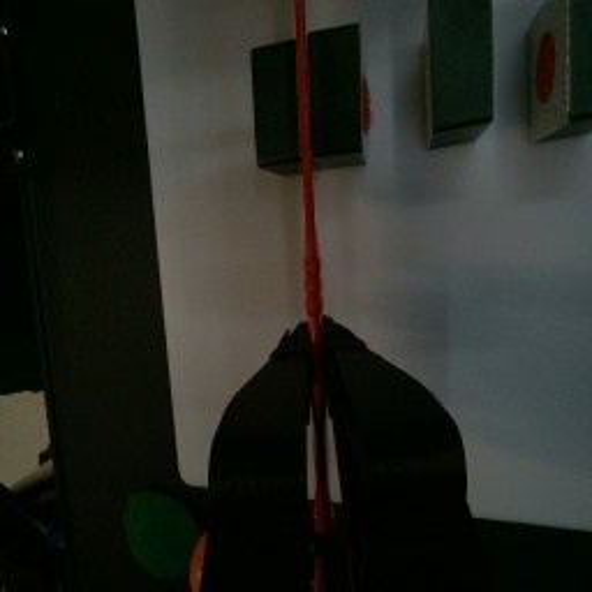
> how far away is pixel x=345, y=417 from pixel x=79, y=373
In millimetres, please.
Estimated: 237 mm.
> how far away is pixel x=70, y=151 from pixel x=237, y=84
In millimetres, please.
Estimated: 126 mm.
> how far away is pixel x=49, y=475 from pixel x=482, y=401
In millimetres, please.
Estimated: 307 mm.
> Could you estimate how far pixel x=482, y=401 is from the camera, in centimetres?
About 17.9 cm from the camera.
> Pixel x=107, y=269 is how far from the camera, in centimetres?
Roughly 24.0 cm from the viewpoint.
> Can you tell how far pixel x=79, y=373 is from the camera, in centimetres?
That's 25.6 cm.
